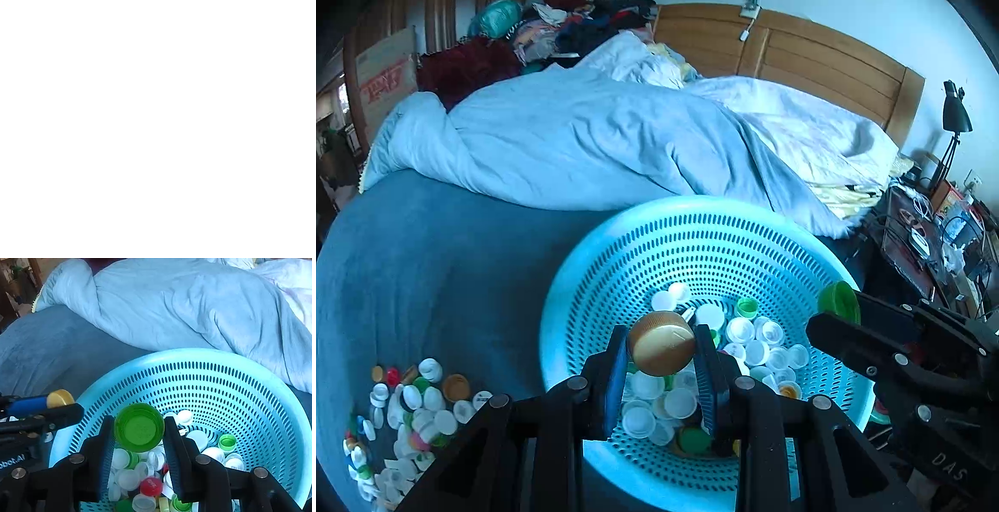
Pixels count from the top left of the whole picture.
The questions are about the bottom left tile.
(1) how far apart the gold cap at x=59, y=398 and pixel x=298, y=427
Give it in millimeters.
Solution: Best guess: 286 mm.
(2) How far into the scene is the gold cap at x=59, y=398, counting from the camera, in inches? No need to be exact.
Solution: 6 in or so.
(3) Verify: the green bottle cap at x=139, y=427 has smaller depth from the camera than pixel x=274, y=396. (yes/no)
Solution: Yes.
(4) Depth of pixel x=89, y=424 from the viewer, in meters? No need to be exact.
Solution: Depth: 0.31 m.
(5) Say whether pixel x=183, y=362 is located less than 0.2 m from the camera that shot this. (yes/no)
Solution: No.
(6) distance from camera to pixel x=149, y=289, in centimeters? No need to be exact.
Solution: Roughly 71 cm from the viewpoint.
